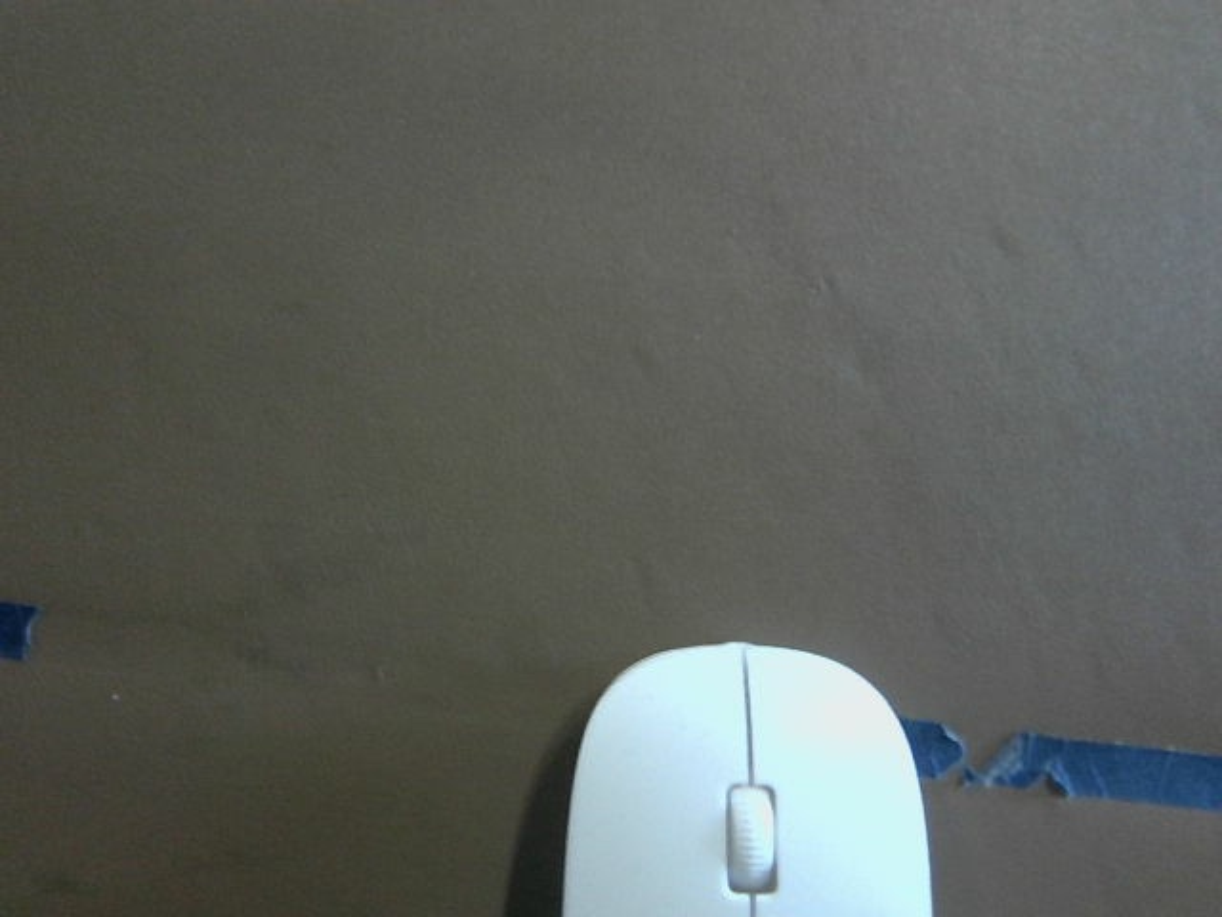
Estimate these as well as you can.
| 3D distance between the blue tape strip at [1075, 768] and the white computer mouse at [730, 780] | 0.07 meters |
